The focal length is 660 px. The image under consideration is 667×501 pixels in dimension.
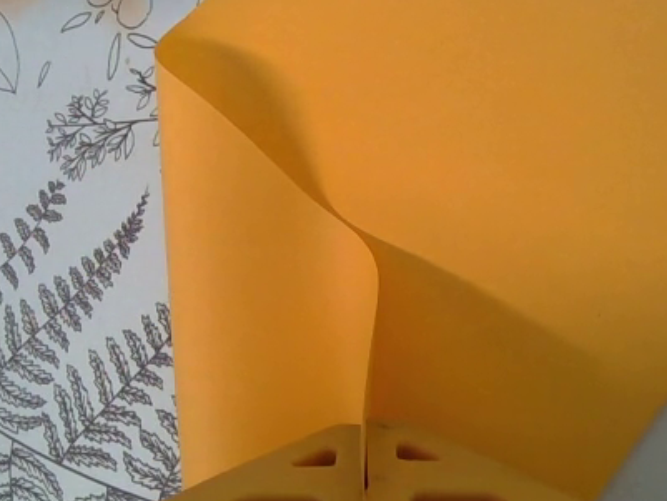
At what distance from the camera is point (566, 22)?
0.09 meters

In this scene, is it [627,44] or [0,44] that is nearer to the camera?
[627,44]

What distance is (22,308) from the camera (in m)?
0.13

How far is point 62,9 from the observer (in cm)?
14.0

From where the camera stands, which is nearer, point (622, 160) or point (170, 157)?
point (622, 160)

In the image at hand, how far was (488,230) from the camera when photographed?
9.3cm

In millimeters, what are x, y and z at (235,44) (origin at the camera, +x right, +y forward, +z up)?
(-18, 117, 37)

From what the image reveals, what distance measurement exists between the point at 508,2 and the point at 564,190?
30 mm

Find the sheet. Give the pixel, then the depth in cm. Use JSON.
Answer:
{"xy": [544, 70], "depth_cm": 9.1}

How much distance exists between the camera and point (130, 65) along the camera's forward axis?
0.13 m

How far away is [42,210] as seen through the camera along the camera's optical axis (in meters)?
0.14

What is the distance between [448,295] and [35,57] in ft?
0.34

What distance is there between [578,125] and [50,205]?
0.10 m

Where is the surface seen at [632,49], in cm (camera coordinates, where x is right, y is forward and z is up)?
(4.1, 8.6, 2.7)

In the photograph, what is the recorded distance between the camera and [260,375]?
104mm

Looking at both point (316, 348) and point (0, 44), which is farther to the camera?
point (0, 44)

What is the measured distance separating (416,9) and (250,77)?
32mm

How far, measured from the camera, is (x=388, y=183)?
3.96 inches
